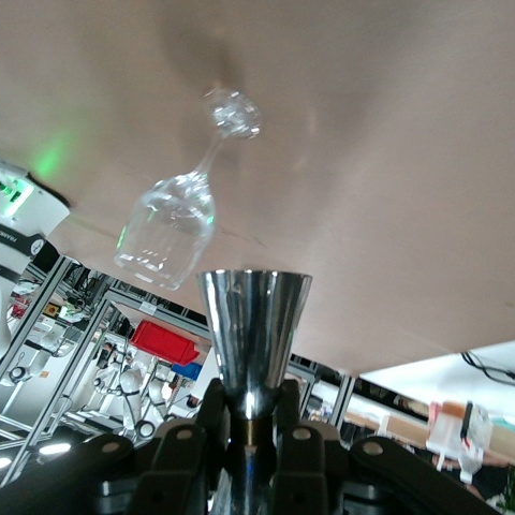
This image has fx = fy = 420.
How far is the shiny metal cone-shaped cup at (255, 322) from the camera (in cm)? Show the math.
Actual size ~ 5.1 cm
Edge pixels: (255, 270), (255, 418)
Apparent size = 418 - 270 = 148 px
Depth = focal length * actual size / apparent size = 420 * 5.1 / 148 = 14.5 cm
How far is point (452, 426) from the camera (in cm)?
136.2
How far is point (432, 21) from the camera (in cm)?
27.9
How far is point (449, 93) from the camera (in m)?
0.325
